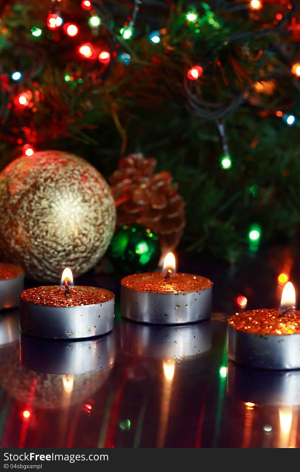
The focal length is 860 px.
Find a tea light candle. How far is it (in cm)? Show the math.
Position in the image: (66, 310)
Edges: (19, 311), (113, 310)
Span in pixels = sqrt((113 - 19)^2 + (311 - 310)^2) = 94 px
Physical span ≈ 3.7 cm
Distance from the camera = focal length * physical span / span in pixels = 860 * 3.7 / 94 = 33.9 cm
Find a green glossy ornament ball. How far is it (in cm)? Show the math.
Position in the image: (134, 250)
Edges: (110, 245), (160, 254)
Span in pixels = sqrt((160 - 110)^2 + (254 - 245)^2) = 51 px
Physical span ≈ 2.6 cm
Distance from the camera = focal length * physical span / span in pixels = 860 * 2.6 / 51 = 43.8 cm
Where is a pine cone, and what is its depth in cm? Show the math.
Position in the image: (148, 199)
Edges: (120, 160), (178, 241)
Span in pixels = sqrt((178 - 120)^2 + (241 - 160)^2) = 100 px
Physical span ≈ 5.5 cm
Distance from the camera = focal length * physical span / span in pixels = 860 * 5.5 / 100 = 47.3 cm
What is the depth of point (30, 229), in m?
0.399
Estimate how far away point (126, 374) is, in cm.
31.3
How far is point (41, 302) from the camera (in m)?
0.335
